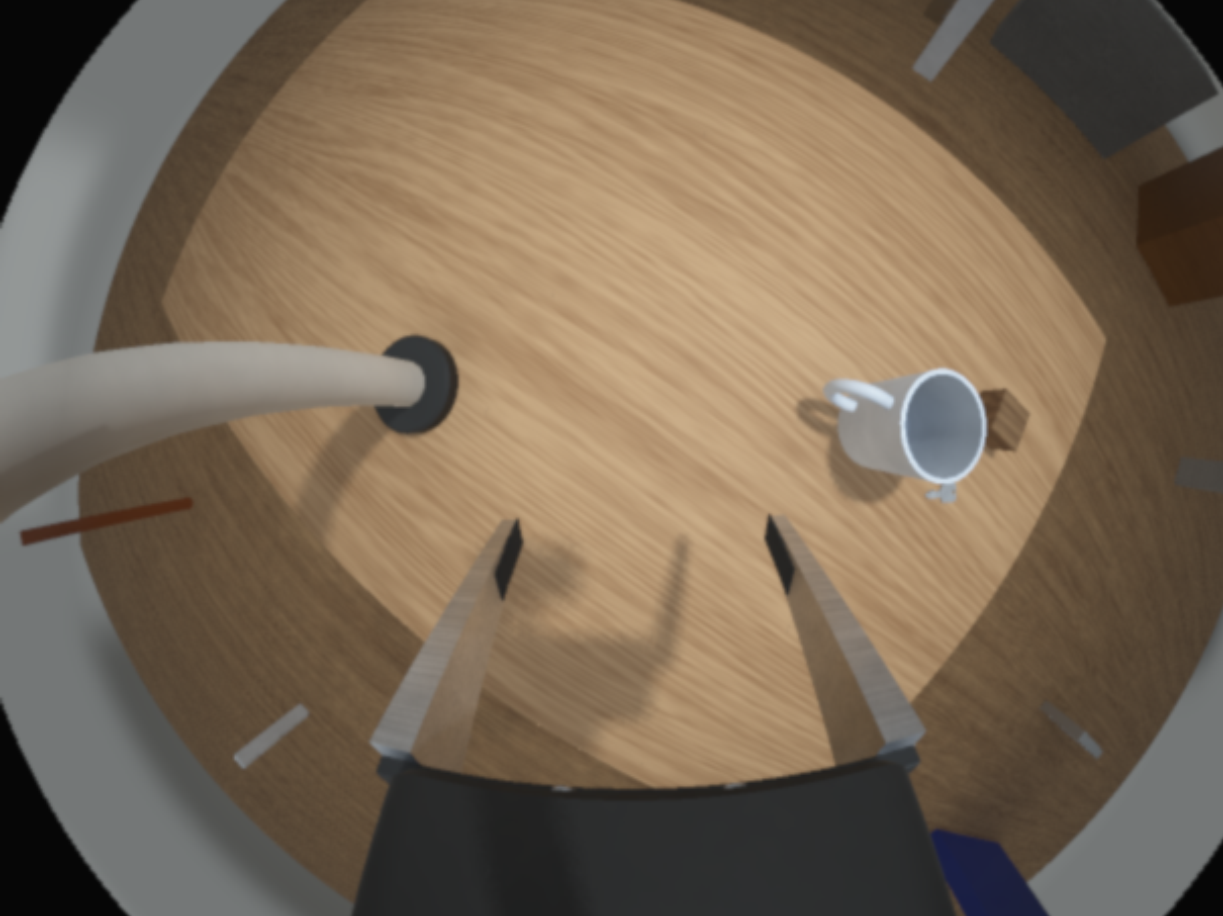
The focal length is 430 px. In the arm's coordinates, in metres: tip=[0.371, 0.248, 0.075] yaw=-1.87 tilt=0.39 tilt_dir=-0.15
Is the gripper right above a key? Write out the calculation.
Key: pixel (945, 492)
Where the gripper would land: (655, 481)
Error right in the image ≈ 0.273 m
Error up in the image ≈ -0.016 m
Image right, in the arm's axes = (cos(yaw), sin(yaw)) = (cos(-1.87), sin(-1.87)) = (-0.295, -0.956)
Image up, in the arm's axes = (-sin(yaw), cos(yaw)) = (0.956, -0.295)
Move = error right × image right + error up × image up = 0.273 × (-0.295, -0.956) + (-0.016) × (0.956, -0.295) = (-0.096, -0.256) m
New position = tip + move = (0.371, 0.248) + (-0.096, -0.256) = (0.275, -0.008) m
Length of the move = √((-0.096)² + (-0.256)²) = 0.273 m
Lined up (within 0.02 m)? 0.273 ≥ 0.02, so no
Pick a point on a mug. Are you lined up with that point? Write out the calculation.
Mug: pixel (930, 423)
Where the gripper would land: (655, 481)
Error right in the image ≈ 0.227 m
Error up in the image ≈ 0.047 m
Image right, in the arm's axes = (cos(yaw), sin(yaw)) = (cos(-1.87), sin(-1.87)) = (-0.295, -0.956)
Image up, in the arm's axes = (-sin(yaw), cos(yaw)) = (0.956, -0.295)
Move = error right × image right + error up × image up = 0.227 × (-0.295, -0.956) + 0.047 × (0.956, -0.295) = (-0.022, -0.231) m
New position = tip + move = (0.371, 0.248) + (-0.022, -0.231) = (0.349, 0.017) m
Length of the move = √((-0.022)² + (-0.231)²) = 0.232 m
Lined up (within 0.02 m)? 0.232 ≥ 0.02, so no
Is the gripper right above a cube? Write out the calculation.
Cube: pixel (1003, 419)
Where the gripper would land: (655, 481)
Error right in the image ≈ 0.314 m
Error up in the image ≈ 0.053 m
Image right, in the arm's axes = (cos(yaw), sin(yaw)) = (cos(-1.87), sin(-1.87)) = (-0.295, -0.956)
Image up, in the arm's axes = (-sin(yaw), cos(yaw)) = (0.956, -0.295)
Move = error right × image right + error up × image up = 0.314 × (-0.295, -0.956) + 0.053 × (0.956, -0.295) = (-0.042, -0.316) m
New position = tip + move = (0.371, 0.248) + (-0.042, -0.316) = (0.329, -0.068) m
Length of the move = √((-0.042)² + (-0.316)²) = 0.319 m
Lined up (within 0.02 m)? 0.319 ≥ 0.02, so no
